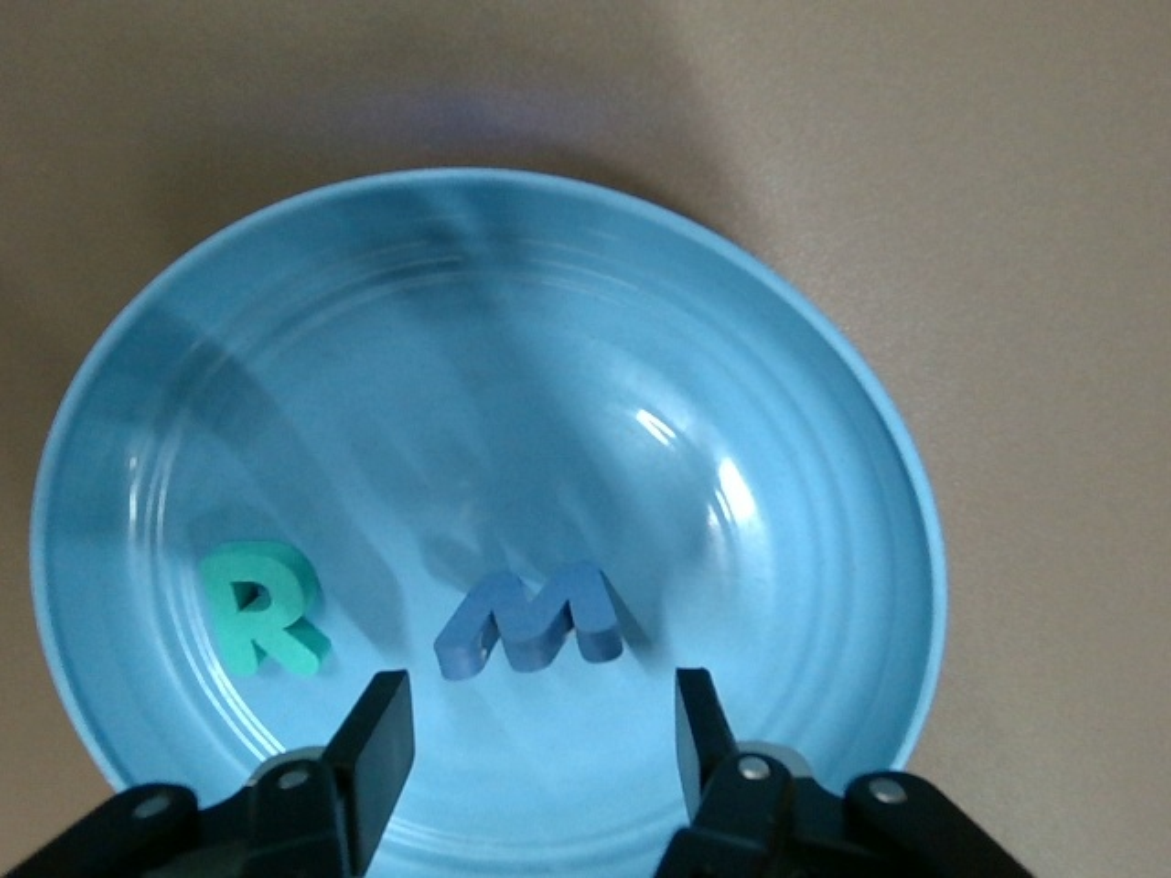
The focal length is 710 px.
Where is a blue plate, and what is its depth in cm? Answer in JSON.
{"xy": [862, 419], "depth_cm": 14.1}
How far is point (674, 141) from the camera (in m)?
0.144
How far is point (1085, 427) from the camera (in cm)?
16.1
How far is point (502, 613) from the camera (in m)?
0.153
